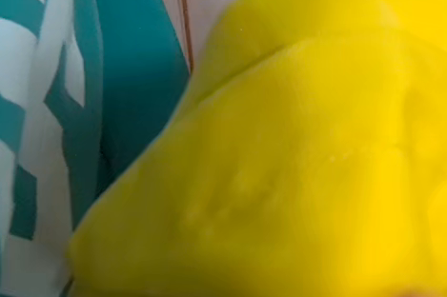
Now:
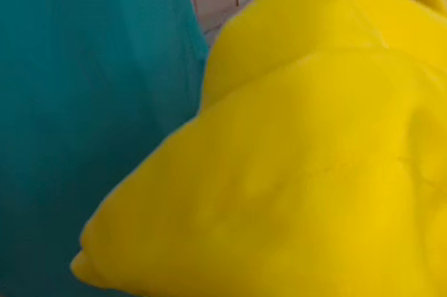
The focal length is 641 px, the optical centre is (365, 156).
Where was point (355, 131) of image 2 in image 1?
moved
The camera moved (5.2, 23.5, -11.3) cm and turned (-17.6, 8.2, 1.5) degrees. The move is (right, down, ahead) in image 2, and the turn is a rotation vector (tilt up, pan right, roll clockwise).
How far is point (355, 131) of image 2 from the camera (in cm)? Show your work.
In image 1: it moved, so can't triangulate
Estimated depth ≈ 9.1 cm
